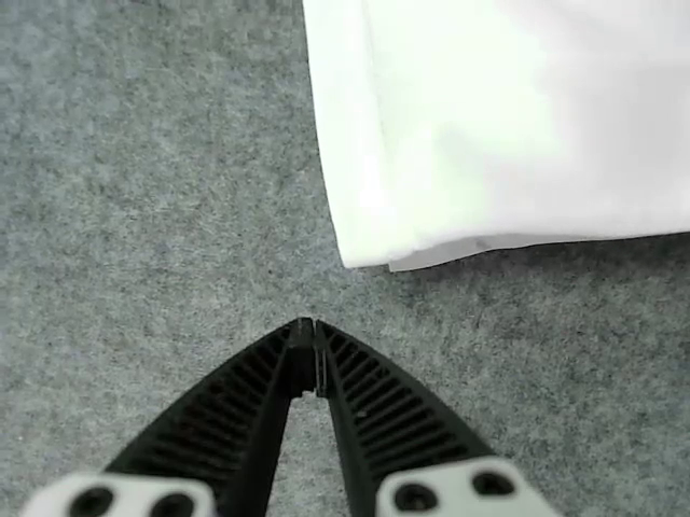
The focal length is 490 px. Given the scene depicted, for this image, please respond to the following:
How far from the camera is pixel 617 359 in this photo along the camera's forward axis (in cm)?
16.0

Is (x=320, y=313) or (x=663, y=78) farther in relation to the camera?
(x=320, y=313)

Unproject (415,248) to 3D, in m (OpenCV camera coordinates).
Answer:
(0.024, -0.002, 0.142)

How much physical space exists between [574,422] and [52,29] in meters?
0.218

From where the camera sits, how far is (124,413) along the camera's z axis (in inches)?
7.61

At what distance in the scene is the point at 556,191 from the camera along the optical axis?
0.139 m

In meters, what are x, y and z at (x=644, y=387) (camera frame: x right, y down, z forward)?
(0.102, 0.044, 0.160)

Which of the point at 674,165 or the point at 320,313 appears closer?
the point at 674,165

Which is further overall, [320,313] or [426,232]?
[320,313]

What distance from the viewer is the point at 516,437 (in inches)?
6.74

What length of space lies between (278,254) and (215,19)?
0.252ft

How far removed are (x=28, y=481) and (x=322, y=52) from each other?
0.211m

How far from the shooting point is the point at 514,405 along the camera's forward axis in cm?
16.9

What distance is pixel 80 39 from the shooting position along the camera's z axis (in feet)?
0.528

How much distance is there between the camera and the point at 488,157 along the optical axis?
0.140 metres

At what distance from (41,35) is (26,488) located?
0.598 ft

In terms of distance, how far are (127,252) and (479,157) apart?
0.124 meters

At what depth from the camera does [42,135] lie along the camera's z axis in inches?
6.72

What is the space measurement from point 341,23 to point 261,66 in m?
0.028

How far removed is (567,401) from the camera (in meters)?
0.165

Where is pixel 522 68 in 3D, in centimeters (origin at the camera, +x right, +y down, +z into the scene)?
(5.4, -5.3, 14.0)
